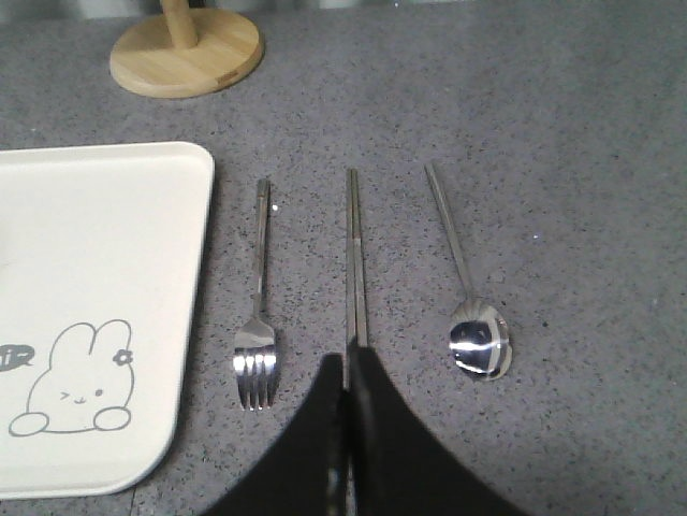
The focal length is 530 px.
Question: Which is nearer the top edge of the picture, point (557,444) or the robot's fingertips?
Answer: The robot's fingertips

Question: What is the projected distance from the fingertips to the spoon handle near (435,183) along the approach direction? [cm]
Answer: ~29.8 centimetres

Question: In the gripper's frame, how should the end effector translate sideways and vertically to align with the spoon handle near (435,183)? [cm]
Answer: Right by 6.8 centimetres; down by 2.6 centimetres

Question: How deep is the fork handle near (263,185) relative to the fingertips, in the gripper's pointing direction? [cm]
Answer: ~30.1 centimetres

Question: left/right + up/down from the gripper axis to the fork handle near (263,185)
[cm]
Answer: Left by 6.5 centimetres; down by 2.9 centimetres

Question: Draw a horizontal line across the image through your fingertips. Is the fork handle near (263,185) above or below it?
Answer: Above

